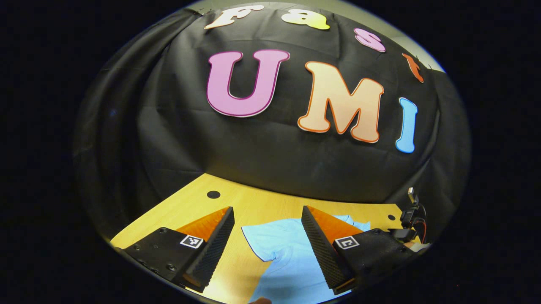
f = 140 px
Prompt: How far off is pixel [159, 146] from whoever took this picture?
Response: approx. 50.5 centimetres

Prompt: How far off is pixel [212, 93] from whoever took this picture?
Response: approx. 43.5 centimetres

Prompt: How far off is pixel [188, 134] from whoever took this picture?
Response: approx. 50.2 centimetres

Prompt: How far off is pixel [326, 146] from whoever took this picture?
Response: approx. 44.0 centimetres

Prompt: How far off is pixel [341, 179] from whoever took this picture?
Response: approx. 47.0 centimetres

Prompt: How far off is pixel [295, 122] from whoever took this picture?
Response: approx. 43.3 centimetres

